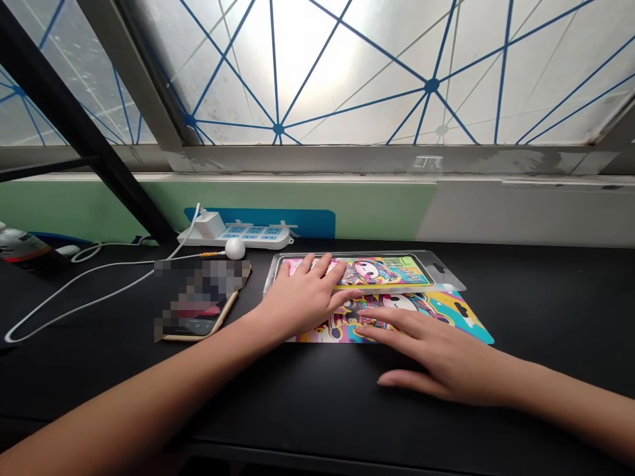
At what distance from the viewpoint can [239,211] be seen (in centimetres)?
47.4

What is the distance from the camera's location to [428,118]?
1.200ft

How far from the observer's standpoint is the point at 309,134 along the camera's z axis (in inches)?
15.76

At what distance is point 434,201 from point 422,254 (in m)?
0.142

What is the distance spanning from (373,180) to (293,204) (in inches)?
6.96

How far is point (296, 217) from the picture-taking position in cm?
47.3

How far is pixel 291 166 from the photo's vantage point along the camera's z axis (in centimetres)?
44.8

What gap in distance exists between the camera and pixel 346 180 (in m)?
0.406

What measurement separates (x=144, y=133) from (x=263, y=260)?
46.2cm

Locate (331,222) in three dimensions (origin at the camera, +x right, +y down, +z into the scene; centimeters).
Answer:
(3.2, -4.8, 47.1)

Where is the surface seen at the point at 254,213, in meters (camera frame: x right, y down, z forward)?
(-0.141, -0.075, 0.471)

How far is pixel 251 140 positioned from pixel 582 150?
0.622 meters

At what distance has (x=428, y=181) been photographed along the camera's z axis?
37.5 centimetres

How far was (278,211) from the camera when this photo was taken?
0.465 meters

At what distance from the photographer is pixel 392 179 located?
0.392 m

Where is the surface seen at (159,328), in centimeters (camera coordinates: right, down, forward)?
(-19.9, 15.1, 26.8)

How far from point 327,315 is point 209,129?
1.609ft
